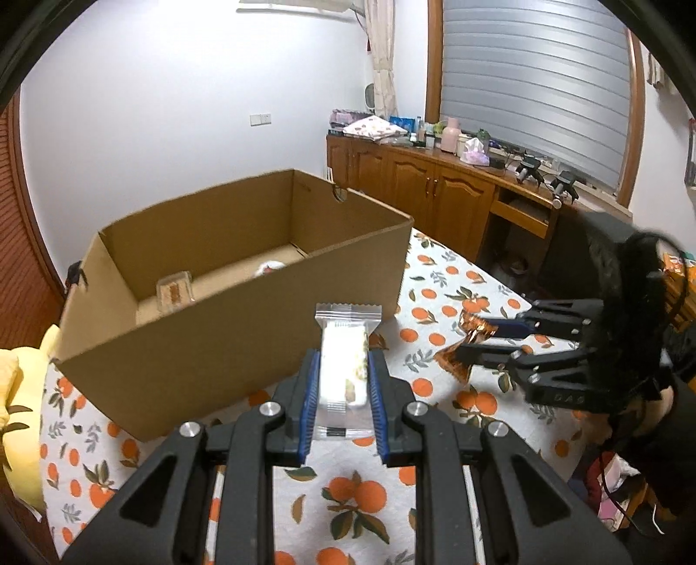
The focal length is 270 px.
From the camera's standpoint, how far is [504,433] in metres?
0.06

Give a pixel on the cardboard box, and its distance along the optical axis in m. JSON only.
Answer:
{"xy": [244, 313], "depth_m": 0.163}

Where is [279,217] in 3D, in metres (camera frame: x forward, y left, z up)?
(0.398, 0.102, 0.110)

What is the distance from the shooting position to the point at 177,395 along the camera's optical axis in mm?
161

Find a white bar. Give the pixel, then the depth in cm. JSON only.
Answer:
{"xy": [342, 370], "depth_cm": 11.3}

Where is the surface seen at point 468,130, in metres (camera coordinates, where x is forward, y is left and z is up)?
(1.478, -0.855, 1.097)

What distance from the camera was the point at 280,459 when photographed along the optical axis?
0.07m

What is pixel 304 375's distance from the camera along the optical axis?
0.326 ft

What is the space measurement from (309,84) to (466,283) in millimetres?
2190

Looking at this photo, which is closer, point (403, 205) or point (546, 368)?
point (546, 368)

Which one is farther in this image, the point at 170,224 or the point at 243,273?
the point at 243,273

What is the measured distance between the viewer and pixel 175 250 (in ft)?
1.04

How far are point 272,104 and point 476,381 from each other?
2.20 metres

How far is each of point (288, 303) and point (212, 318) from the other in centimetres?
5.5

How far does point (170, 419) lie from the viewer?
16.9cm

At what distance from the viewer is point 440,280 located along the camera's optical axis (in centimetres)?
36.4

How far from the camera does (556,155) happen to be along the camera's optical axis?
3.434ft

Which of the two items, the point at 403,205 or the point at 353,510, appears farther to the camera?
the point at 403,205

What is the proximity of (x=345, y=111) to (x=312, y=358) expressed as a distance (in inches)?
90.37
